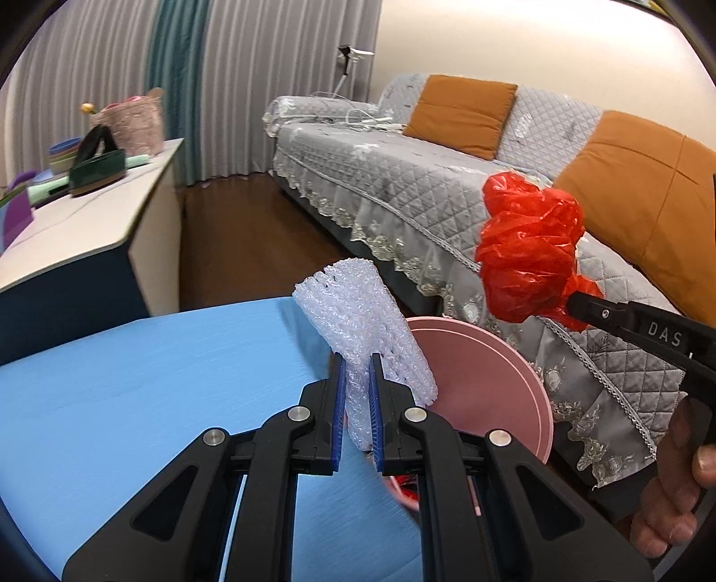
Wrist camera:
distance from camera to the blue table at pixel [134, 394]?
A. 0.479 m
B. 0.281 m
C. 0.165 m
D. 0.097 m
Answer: C
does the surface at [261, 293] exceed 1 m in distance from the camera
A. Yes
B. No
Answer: B
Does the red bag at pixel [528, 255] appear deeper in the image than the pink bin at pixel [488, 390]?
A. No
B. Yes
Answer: A
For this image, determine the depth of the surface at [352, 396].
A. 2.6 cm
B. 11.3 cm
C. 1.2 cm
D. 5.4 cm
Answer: B
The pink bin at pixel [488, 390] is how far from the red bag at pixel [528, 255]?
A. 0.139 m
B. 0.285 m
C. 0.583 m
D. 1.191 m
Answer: B
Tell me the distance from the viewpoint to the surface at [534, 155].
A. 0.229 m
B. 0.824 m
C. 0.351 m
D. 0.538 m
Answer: B
